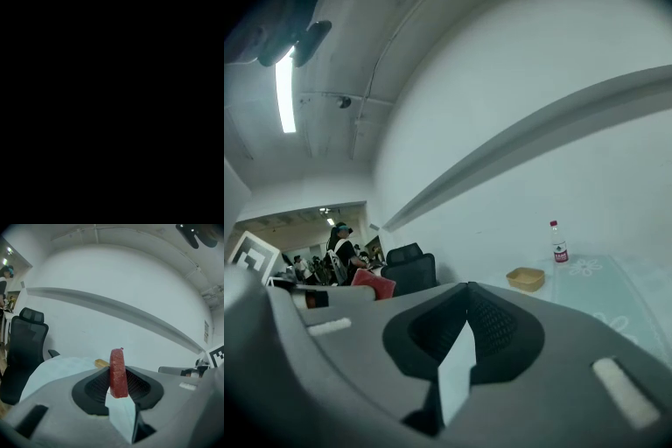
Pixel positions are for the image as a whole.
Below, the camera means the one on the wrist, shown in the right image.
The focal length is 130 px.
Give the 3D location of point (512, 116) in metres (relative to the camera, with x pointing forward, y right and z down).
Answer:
(0.504, 0.311, -0.550)

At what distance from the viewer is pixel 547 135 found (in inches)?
20.26

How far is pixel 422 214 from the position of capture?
1.61 meters

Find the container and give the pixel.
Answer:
(526, 278)

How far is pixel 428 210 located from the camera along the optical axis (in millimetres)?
1491

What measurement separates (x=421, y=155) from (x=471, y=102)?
2.126ft

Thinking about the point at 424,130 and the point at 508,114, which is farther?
the point at 424,130

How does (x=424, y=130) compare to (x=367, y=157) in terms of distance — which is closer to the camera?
(x=424, y=130)

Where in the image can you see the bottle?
(560,242)

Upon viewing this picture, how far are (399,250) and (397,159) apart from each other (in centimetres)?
111.4

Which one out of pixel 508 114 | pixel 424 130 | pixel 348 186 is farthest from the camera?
pixel 348 186

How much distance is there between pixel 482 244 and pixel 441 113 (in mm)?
1101

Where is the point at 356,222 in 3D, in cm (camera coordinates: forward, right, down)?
(466.3, -348.6, -3.5)

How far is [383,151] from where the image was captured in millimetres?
1986

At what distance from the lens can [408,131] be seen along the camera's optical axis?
1281 millimetres

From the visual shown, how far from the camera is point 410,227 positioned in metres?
1.94

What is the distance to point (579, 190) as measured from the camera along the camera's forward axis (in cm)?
45.8

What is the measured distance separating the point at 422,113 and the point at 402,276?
155.5 cm

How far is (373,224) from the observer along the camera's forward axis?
8.718 feet
